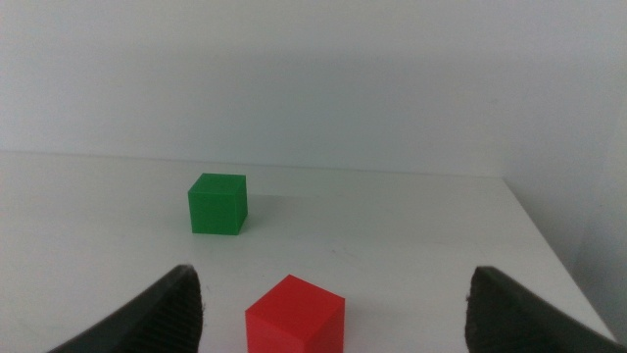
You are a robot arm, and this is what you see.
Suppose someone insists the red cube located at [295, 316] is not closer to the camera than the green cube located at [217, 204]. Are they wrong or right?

wrong

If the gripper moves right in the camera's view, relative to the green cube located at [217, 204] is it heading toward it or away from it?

away from it

